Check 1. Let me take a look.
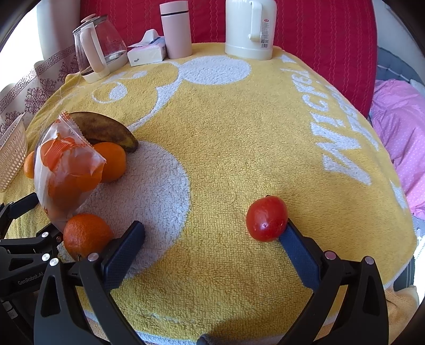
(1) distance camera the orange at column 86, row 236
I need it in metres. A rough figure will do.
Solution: The distance between the camera and the orange at column 86, row 236 comes out to 0.07m.
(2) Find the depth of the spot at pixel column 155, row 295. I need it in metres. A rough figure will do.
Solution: As far as I can tell, the spot at pixel column 155, row 295 is 0.08m from the camera.
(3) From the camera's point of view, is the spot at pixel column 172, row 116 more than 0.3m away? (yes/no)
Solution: No
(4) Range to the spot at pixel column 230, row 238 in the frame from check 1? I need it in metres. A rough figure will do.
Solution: The camera is separated from the spot at pixel column 230, row 238 in the frame from check 1 by 0.10m.
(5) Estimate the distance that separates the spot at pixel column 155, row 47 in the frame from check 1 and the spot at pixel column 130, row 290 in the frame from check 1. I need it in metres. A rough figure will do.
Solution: The spot at pixel column 155, row 47 in the frame from check 1 and the spot at pixel column 130, row 290 in the frame from check 1 sit about 0.43m from each other.
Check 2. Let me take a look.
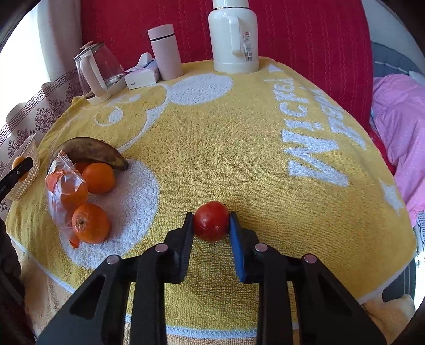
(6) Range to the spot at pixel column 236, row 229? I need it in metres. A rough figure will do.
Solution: In camera coordinates, the spot at pixel column 236, row 229 has a depth of 0.10m.
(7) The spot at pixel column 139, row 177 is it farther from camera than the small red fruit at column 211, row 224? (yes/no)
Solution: Yes
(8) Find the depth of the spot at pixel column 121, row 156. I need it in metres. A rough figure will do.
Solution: The scene depth at the spot at pixel column 121, row 156 is 0.17m.
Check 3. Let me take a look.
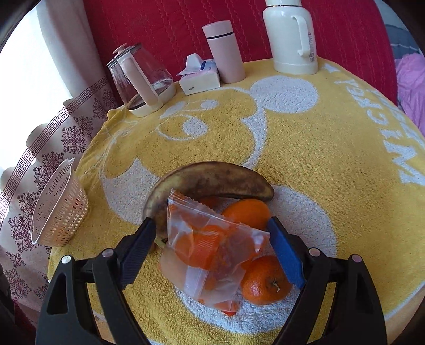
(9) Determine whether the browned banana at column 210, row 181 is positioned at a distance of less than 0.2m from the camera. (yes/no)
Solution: Yes
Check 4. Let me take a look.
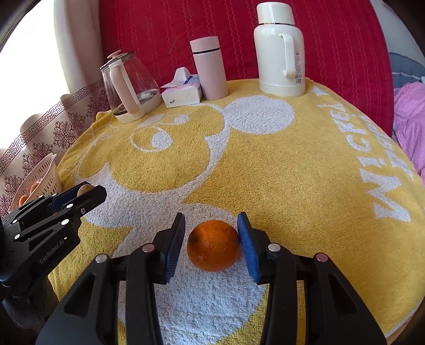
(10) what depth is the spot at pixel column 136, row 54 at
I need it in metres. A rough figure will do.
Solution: From the lens, the spot at pixel column 136, row 54 is about 0.62m away.
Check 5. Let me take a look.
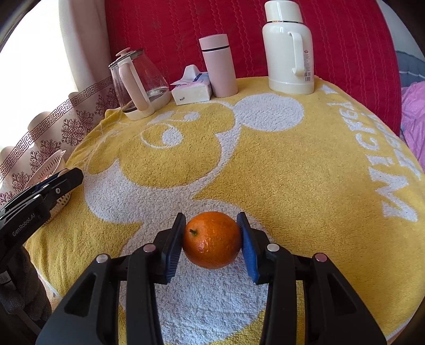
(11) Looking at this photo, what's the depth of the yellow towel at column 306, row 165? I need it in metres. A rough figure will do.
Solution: The distance from the camera to the yellow towel at column 306, row 165 is 0.17m.
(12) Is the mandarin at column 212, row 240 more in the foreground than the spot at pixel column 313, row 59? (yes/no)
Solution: Yes
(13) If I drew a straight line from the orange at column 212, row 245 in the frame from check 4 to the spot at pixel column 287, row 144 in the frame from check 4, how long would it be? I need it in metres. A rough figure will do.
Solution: The distance of the orange at column 212, row 245 in the frame from check 4 from the spot at pixel column 287, row 144 in the frame from check 4 is about 0.17m.
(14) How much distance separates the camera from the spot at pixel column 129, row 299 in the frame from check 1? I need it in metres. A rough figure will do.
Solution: The depth of the spot at pixel column 129, row 299 in the frame from check 1 is 0.08m.
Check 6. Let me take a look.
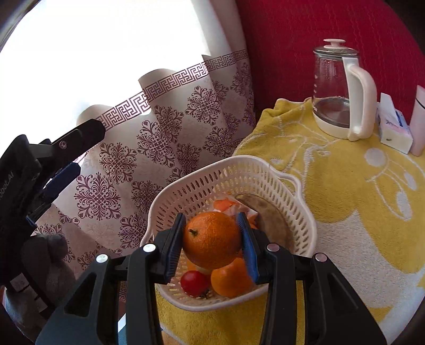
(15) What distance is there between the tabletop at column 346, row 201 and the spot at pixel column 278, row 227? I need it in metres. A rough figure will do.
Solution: The distance separating the tabletop at column 346, row 201 and the spot at pixel column 278, row 227 is roughly 0.13m.
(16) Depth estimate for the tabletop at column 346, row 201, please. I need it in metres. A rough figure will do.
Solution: As far as I can tell, the tabletop at column 346, row 201 is 0.18m from the camera.
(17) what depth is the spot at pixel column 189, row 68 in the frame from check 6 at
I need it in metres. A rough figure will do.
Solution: The depth of the spot at pixel column 189, row 68 in the frame from check 6 is 0.42m.
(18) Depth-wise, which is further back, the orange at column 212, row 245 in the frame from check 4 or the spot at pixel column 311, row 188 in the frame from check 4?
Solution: Out of the orange at column 212, row 245 in the frame from check 4 and the spot at pixel column 311, row 188 in the frame from check 4, the one further from the camera is the spot at pixel column 311, row 188 in the frame from check 4.
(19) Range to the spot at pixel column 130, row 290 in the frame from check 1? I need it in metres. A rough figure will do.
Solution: The spot at pixel column 130, row 290 in the frame from check 1 lies at roughly 0.08m from the camera.
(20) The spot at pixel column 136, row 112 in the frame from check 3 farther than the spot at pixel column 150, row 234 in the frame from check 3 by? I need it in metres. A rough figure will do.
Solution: Subtracting the depth of the spot at pixel column 150, row 234 in the frame from check 3 from that of the spot at pixel column 136, row 112 in the frame from check 3 gives 0.29m.
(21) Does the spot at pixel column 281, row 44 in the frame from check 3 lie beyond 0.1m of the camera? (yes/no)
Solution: Yes
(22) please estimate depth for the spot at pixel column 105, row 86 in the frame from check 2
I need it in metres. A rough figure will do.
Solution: From where the picture was taken, the spot at pixel column 105, row 86 in the frame from check 2 is about 0.33m away.
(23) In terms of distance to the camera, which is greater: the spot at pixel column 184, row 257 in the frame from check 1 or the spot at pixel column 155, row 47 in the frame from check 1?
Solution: Between the spot at pixel column 184, row 257 in the frame from check 1 and the spot at pixel column 155, row 47 in the frame from check 1, the greater distance from the camera belongs to the spot at pixel column 155, row 47 in the frame from check 1.
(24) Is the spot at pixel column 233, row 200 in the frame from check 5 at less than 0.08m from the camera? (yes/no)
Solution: No
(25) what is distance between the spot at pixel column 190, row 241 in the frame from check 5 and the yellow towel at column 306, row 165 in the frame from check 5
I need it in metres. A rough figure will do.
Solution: As the crow flies, the spot at pixel column 190, row 241 in the frame from check 5 to the yellow towel at column 306, row 165 in the frame from check 5 is 0.15m.
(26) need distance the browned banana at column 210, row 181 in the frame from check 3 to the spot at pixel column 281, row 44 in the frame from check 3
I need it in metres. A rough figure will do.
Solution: Measured in 3D, the distance from the browned banana at column 210, row 181 in the frame from check 3 to the spot at pixel column 281, row 44 in the frame from check 3 is 0.37m.
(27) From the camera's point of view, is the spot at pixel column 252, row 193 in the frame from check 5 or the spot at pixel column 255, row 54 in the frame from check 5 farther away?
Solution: Ranking the spot at pixel column 255, row 54 in the frame from check 5 and the spot at pixel column 252, row 193 in the frame from check 5 by depth, the farther comes out as the spot at pixel column 255, row 54 in the frame from check 5.
